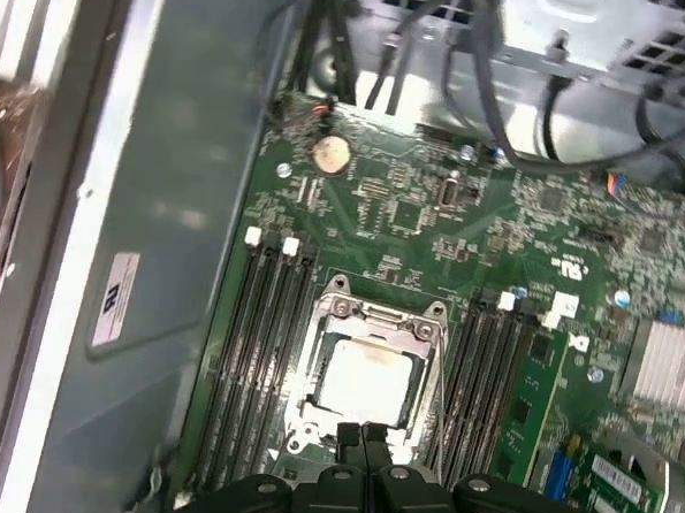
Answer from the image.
How far is the motherboard located at (408, 216) from the flat-lying cpu cover located at (373, 320)? 6.0 centimeters
Next: depth of the flat-lying cpu cover located at (373, 320) minus depth of the spot at (39, 416). 14.1 centimeters
Give the depth of the motherboard located at (408, 216) relative to the camera. 25.3 centimeters
